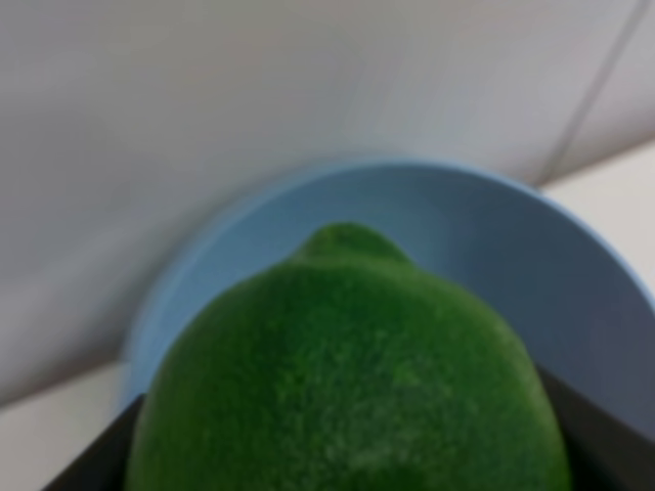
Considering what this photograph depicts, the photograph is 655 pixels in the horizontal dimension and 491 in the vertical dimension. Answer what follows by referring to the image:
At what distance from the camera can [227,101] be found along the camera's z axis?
0.745 ft

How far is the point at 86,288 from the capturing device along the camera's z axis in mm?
278

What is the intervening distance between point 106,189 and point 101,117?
0.123 feet

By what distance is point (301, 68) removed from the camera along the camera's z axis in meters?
0.23

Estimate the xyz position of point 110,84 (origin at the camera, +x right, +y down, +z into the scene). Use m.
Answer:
(-0.069, -0.050, 0.199)

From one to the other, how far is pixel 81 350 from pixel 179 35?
17.8 centimetres

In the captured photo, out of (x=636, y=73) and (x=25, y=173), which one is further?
(x=636, y=73)

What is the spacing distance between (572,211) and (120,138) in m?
0.26

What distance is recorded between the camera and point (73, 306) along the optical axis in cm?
28.4

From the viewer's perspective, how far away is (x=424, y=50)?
0.25m

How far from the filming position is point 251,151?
0.827 feet

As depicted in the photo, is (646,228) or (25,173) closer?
(25,173)

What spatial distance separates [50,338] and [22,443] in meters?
0.05

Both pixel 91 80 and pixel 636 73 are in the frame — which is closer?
pixel 91 80

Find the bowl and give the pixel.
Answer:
(583,297)

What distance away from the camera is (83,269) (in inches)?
10.48

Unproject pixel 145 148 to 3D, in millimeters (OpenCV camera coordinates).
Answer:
(-66, -34, 229)

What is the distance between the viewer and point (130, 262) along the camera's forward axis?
27.6 cm
